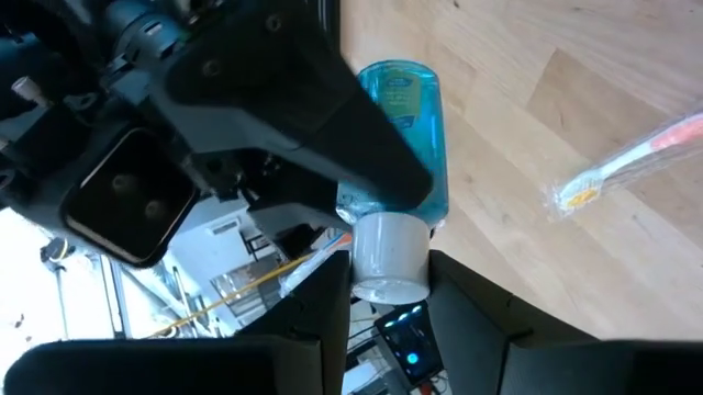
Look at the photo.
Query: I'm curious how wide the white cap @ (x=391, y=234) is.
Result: approximately 21 millimeters
